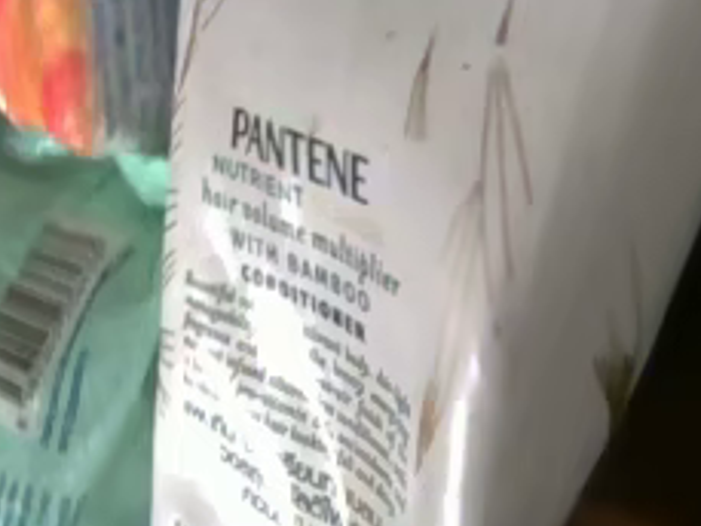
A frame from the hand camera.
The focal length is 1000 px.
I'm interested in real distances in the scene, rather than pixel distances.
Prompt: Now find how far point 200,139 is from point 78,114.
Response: My estimate is 23 millimetres.

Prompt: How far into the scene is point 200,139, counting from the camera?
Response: That's 101 millimetres.

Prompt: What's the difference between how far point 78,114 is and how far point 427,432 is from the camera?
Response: Point 78,114 is farther by 36 millimetres.

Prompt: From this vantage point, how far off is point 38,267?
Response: That's 136 millimetres.

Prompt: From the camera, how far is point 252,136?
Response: Close to 94 millimetres.

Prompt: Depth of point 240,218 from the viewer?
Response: It's 98 millimetres away.

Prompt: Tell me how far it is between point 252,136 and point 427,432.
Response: It comes to 33 millimetres.

